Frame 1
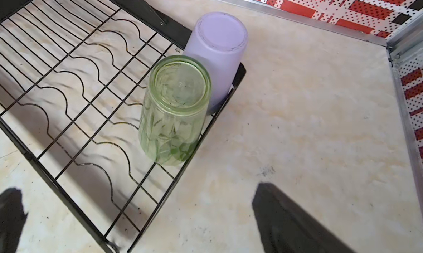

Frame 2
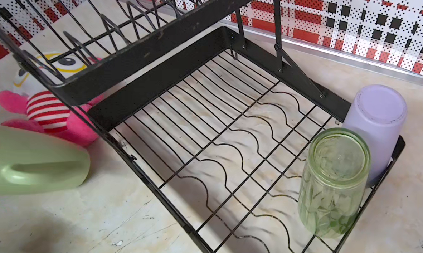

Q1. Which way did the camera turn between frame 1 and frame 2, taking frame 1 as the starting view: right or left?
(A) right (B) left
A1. (B) left

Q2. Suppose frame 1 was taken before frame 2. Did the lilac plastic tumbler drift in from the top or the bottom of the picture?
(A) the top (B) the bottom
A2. (A) the top

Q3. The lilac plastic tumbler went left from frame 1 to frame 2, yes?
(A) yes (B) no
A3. (B) no

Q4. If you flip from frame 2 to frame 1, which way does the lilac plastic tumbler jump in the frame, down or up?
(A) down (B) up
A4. (B) up

